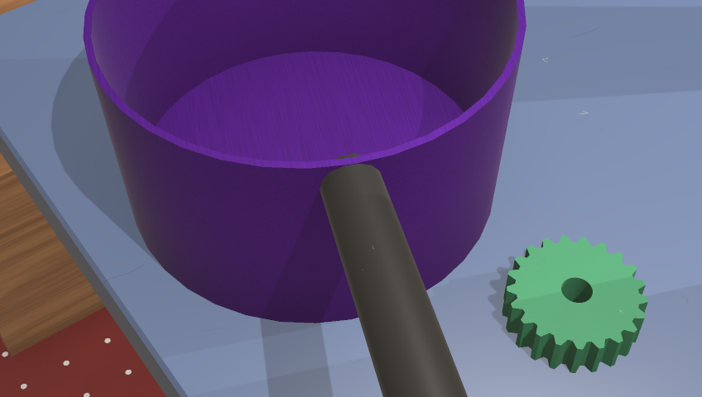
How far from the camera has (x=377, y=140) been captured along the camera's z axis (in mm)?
480

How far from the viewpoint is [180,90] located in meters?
0.496

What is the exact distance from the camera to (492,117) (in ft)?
1.239

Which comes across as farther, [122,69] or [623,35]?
[623,35]

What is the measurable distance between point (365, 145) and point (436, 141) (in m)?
0.124

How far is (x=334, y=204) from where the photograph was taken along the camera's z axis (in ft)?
1.106

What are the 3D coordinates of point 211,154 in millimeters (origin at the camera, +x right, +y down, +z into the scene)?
(-47, -15, 349)

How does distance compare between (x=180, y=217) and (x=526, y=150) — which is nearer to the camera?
(x=180, y=217)

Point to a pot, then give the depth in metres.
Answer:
(308,112), 0.492 metres

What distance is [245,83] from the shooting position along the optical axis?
19.89 inches

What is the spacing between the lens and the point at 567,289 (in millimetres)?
417

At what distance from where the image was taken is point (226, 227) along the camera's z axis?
1.237 ft

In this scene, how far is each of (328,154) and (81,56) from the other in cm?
14.6

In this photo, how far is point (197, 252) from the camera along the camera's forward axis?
40.0 centimetres

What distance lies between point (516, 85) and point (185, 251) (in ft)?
0.641

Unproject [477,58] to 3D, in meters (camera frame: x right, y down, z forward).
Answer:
(0.056, -0.063, 0.462)

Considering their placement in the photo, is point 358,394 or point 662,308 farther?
point 662,308
